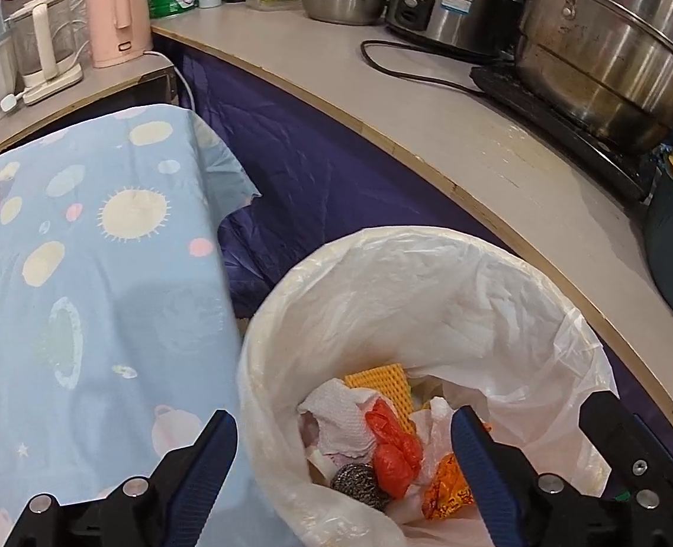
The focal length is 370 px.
Is the curved wooden counter at x=518, y=167 nearer than 70 centimeters to the camera or not? Answer: Yes.
Work out how far the steel scourer at x=358, y=483 is from the red plastic bag at x=393, y=451. Give it in centimetres. Answer: 4.6 centimeters.
Measure how much further back the spot at pixel x=245, y=238 is relative to the steel scourer at x=358, y=483. Give it in centimetres. Answer: 61.9 centimeters.
Tell me if the white plastic bag at x=459, y=261 is beyond 10 centimeters from the camera. Answer: Yes.
Guess how far the spot at pixel x=35, y=382 is from the lens. Give it in centimetres. Answer: 17.7 centimeters.
what's the gap in depth from the red plastic bag at x=393, y=451 to the spot at pixel x=396, y=21
Give it in centimetres. Answer: 26.1 centimeters.
